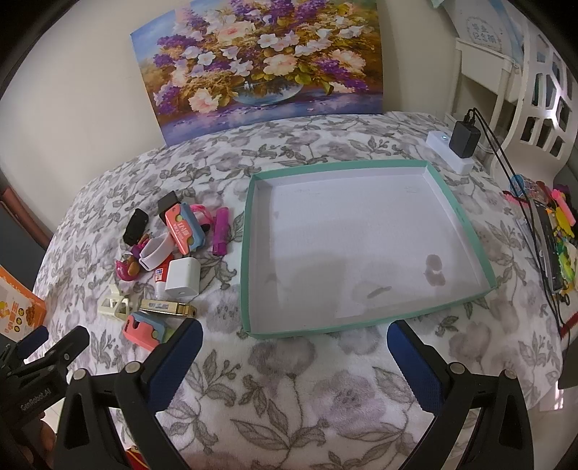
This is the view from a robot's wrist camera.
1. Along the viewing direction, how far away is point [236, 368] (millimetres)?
205 millimetres
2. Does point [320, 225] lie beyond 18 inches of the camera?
no
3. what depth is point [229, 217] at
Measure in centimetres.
31.8 centimetres
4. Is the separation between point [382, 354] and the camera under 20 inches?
yes
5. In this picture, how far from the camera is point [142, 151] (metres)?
0.525 metres
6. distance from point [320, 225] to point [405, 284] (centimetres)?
12.9 centimetres
